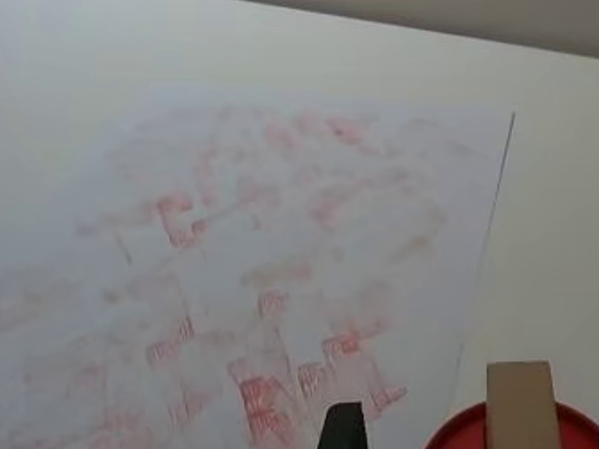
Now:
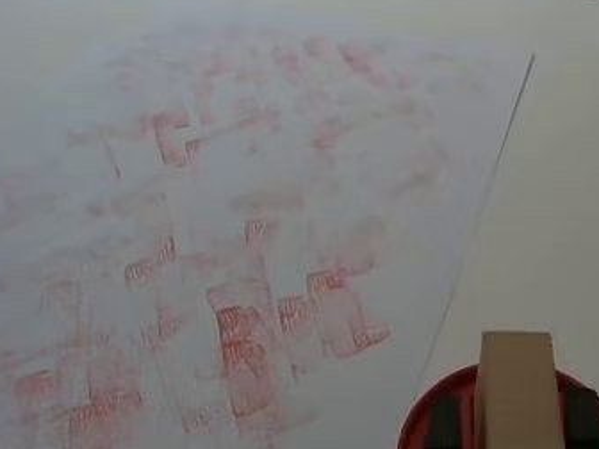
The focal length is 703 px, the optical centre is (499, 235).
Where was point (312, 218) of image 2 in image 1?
[320, 286]
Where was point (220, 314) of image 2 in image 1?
[243, 386]
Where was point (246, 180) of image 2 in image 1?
[252, 256]
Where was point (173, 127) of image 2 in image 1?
[178, 210]
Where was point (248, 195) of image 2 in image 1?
[256, 269]
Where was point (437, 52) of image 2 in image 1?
[419, 118]
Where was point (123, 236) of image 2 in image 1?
[140, 319]
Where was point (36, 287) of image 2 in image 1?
[61, 376]
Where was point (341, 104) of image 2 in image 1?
[334, 175]
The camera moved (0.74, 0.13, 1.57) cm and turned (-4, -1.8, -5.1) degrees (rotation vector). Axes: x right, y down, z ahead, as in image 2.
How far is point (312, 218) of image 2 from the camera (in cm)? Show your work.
In image 1: (320, 286)
Lens distortion: small
Without the rotation = (320, 286) rotated by (4, 1.8, 5.1) degrees = (342, 222)
Shift in x = 342 − 312 = 30 px
Pixels from centre = 342 − 499 = -157 px
Depth = (focal length × move right − pixels from centre × move ahead) / shift = (703 × 0.74 − (-157) × 1.57) / 30 = (520.22 − (-246.49)) / 30 = 766.71 / 30 = 25.6 cm
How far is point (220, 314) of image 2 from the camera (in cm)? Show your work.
In image 1: (243, 386)
Lens distortion: small
Without the rotation = (243, 386) rotated by (4, 1.8, 5.1) degrees = (261, 312)
Shift in x = 261 − 220 = 41 px
Pixels from centre = 261 − 499 = -238 px
Depth = (focal length × move right − pixels from centre × move ahead) / shift = (703 × 0.74 − (-238) × 1.57) / 41 = (520.22 − (-373.66)) / 41 = 893.88 / 41 = 21.8 cm
